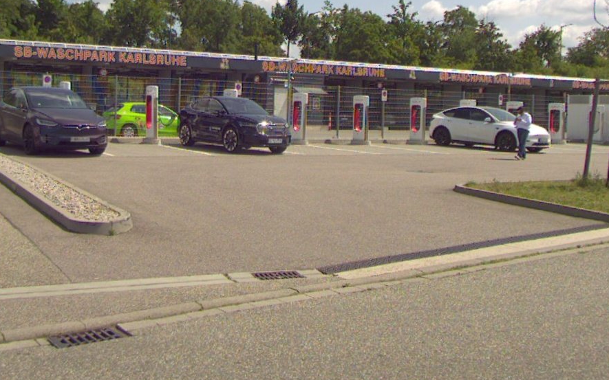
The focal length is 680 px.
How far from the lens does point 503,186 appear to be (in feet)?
42.0

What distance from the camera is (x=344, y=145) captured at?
22956 millimetres

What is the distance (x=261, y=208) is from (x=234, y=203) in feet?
1.78

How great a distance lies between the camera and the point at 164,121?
25779 mm

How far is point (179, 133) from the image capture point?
21.7m

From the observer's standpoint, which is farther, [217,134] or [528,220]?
[217,134]

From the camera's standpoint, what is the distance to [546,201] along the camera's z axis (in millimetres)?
11857

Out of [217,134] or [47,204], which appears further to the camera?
[217,134]

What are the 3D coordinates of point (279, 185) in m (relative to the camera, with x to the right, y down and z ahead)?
(-0.47, -0.08, 12.06)

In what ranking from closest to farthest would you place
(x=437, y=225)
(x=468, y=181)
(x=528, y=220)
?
(x=437, y=225) → (x=528, y=220) → (x=468, y=181)

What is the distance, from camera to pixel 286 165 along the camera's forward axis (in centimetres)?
1552

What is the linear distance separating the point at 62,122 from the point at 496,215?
32.4ft

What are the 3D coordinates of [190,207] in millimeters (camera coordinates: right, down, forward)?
(-1619, 243, 9525)

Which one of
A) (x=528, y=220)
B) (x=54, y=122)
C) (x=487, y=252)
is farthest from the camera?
(x=54, y=122)

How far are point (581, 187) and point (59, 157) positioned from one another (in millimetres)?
10215

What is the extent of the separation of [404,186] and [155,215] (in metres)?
5.59

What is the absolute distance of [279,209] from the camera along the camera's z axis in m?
9.85

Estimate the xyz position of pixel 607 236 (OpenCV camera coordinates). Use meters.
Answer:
(3.83, 0.53, 9.60)

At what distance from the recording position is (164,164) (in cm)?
1404

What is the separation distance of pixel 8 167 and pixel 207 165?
4.33 meters

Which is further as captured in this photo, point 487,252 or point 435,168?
point 435,168

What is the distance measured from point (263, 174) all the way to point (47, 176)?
456 cm

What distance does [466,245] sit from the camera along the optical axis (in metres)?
8.38
